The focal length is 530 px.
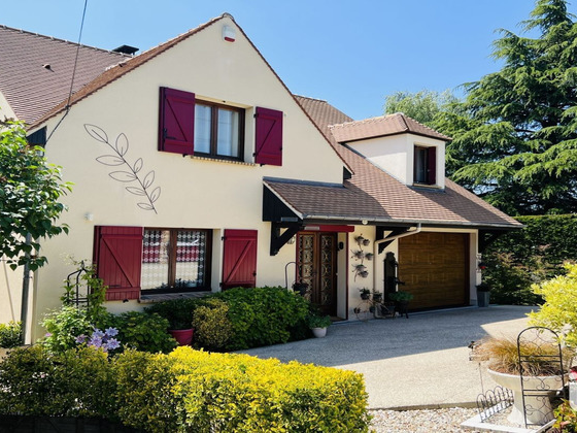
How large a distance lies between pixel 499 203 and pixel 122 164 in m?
19.0

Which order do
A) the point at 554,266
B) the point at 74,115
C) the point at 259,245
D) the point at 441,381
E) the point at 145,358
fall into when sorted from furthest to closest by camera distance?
the point at 554,266, the point at 259,245, the point at 74,115, the point at 441,381, the point at 145,358

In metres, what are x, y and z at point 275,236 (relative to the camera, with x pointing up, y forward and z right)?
(-0.43, 11.29, -0.28)

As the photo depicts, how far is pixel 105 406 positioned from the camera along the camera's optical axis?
16.7 ft

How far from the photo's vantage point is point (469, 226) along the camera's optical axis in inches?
569

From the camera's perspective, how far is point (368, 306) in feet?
43.9

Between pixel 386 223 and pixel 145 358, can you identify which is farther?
pixel 386 223

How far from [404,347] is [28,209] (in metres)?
7.05

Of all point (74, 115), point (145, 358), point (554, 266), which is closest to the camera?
point (145, 358)

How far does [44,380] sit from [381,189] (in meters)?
10.5

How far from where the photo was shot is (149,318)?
852cm

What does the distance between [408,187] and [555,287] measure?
381 inches

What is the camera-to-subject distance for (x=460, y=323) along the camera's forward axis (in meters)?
12.9

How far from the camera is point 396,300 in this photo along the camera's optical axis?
13.4m

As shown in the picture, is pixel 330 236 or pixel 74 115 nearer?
pixel 74 115

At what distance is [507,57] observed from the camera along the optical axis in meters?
24.3

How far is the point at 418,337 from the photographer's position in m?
10.8

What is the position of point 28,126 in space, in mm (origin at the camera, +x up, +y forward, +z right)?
(1504, 8641, -4336)

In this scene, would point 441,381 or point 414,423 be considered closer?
point 414,423

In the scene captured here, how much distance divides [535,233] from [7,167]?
16312 mm

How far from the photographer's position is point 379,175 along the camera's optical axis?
15264 millimetres

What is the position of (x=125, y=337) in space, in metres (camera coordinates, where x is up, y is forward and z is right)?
(-1.84, 7.95, -2.48)

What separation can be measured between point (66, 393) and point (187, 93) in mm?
6448
